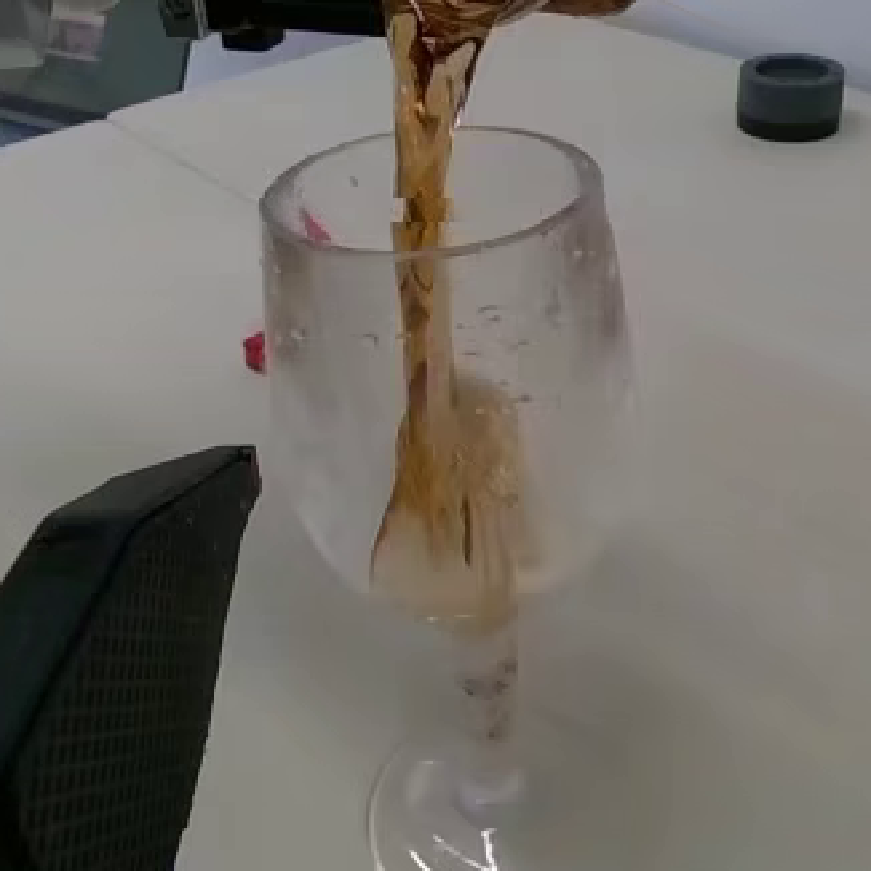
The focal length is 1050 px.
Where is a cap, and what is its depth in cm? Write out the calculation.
Location: (789, 92)
Edges: (738, 97), (842, 97)
Apparent span = 842 - 738 = 104 px
Physical span ≈ 6.3 cm
Distance from the camera = focal length × physical span / apparent span = 1050 × 6.3 / 104 = 63.6 cm
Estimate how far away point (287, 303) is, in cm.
17.7
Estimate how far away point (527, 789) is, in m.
0.282
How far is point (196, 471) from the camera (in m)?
0.089
